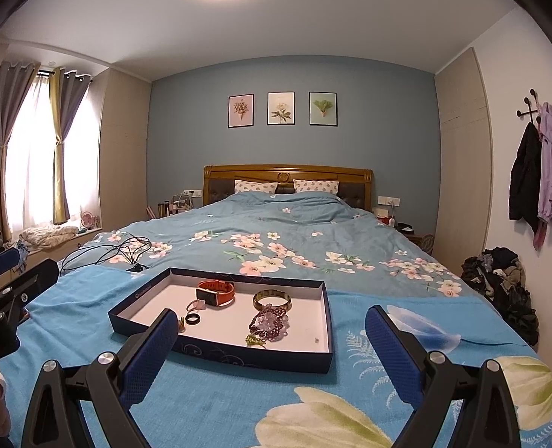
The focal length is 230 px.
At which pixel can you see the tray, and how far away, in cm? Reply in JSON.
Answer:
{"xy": [328, 324], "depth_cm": 27.5}

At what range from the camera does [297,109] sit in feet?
7.497

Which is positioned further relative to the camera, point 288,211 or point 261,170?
point 261,170

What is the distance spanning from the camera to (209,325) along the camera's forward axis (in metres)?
0.297

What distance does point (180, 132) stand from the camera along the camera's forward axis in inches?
100.58

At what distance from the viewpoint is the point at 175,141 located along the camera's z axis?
8.492ft

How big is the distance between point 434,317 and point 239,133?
99.66 inches

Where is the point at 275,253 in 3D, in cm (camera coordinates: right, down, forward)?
(-0.2, 10.3, 79.9)

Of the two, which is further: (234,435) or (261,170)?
(261,170)

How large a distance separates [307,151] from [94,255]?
84.20 inches

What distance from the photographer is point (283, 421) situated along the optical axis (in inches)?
5.91

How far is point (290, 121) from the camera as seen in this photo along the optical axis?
2.320m

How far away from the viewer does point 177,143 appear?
101.91 inches

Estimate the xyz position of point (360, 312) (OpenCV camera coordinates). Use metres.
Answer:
(0.137, 0.138, 0.333)

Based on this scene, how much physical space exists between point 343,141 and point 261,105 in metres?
0.969

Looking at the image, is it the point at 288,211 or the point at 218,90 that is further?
the point at 218,90

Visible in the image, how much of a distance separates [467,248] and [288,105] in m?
2.286

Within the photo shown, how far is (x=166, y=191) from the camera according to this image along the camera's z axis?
272.9 centimetres
